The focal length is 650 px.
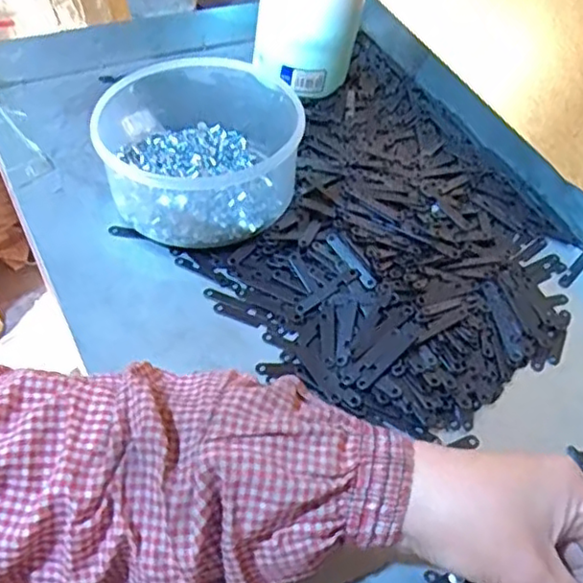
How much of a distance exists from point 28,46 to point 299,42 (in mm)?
237

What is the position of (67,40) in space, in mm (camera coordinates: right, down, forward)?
(-205, -229, 589)

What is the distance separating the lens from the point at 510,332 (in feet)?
1.492

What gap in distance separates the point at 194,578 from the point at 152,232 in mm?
252

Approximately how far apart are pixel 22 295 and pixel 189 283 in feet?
3.589

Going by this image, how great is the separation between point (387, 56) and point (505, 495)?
518mm

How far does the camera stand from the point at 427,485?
0.282 meters

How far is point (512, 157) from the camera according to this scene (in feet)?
1.898

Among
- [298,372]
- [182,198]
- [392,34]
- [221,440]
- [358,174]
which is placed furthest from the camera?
[392,34]

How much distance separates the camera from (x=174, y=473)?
277mm

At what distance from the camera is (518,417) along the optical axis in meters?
0.422

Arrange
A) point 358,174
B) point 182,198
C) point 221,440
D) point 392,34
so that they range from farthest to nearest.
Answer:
1. point 392,34
2. point 358,174
3. point 182,198
4. point 221,440

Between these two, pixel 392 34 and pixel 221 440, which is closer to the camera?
pixel 221 440

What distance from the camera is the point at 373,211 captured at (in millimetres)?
496

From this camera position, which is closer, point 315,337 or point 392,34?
point 315,337

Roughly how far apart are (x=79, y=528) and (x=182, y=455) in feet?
0.178

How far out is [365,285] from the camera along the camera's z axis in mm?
453

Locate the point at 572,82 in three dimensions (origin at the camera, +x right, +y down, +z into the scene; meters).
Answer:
(0.579, -0.429, 1.389)

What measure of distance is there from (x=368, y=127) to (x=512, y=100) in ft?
3.596

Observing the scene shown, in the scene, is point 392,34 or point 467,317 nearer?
point 467,317

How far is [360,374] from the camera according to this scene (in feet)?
1.352

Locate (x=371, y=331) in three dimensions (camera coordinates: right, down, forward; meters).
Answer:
(0.052, 0.026, 0.430)

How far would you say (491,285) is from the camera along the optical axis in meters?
0.475
